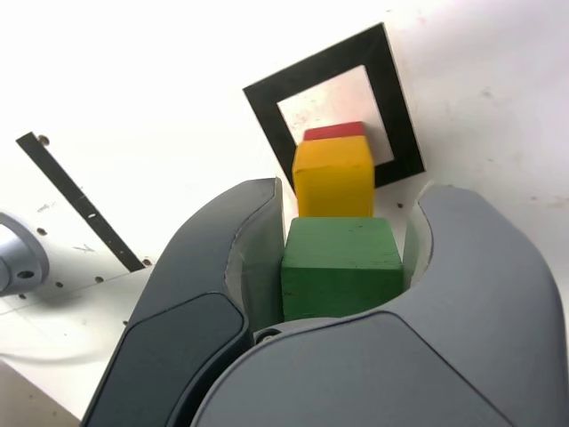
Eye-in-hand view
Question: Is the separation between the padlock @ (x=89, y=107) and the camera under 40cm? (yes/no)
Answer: can't see any padlock

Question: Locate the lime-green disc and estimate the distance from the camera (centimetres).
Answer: not in frame

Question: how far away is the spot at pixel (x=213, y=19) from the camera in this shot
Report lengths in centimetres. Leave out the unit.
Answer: 21.6

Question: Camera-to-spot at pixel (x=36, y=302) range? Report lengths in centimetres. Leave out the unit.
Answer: 38.7

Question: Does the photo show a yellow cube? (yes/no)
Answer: yes

